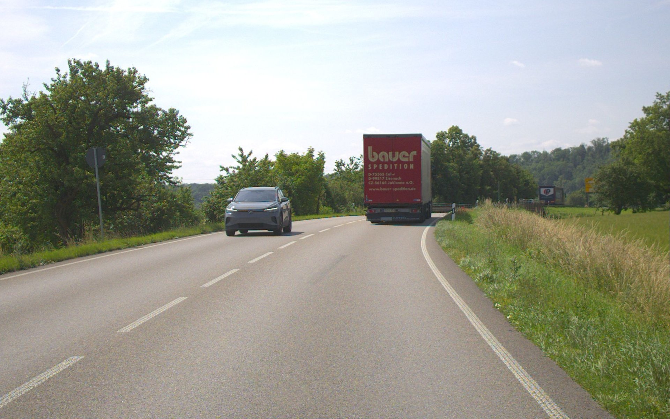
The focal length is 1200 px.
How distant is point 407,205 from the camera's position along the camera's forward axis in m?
51.5

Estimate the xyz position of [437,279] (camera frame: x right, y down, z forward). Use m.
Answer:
(1.72, 1.21, 19.67)

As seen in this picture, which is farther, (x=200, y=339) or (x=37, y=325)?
(x=37, y=325)

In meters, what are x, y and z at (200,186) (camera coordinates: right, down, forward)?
(-7.25, -1.02, 65.64)

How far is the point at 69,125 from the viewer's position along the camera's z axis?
44.1 metres

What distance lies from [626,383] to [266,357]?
329 centimetres

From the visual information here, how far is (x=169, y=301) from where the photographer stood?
15713 mm

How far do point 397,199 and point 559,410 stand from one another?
142 ft

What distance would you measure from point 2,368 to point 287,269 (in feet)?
39.8

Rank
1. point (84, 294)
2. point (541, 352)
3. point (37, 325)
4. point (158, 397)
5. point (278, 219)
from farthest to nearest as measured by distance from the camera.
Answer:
point (278, 219)
point (84, 294)
point (37, 325)
point (541, 352)
point (158, 397)

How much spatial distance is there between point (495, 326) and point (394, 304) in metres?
2.50

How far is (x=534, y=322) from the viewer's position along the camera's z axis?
42.2ft

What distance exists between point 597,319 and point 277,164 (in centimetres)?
6302

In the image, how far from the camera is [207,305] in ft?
50.0

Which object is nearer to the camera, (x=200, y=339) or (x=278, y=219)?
(x=200, y=339)

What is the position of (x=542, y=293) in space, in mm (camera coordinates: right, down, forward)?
(2893, 1211, 16527)

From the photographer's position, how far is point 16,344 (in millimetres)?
11553

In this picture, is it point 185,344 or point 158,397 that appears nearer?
point 158,397

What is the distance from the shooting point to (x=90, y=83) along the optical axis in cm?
4586

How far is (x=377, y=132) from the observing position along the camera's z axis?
168 feet

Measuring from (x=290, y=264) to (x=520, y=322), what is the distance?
10326mm

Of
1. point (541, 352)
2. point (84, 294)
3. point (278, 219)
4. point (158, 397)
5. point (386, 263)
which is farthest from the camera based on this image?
point (278, 219)

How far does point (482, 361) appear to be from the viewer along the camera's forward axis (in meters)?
10.6
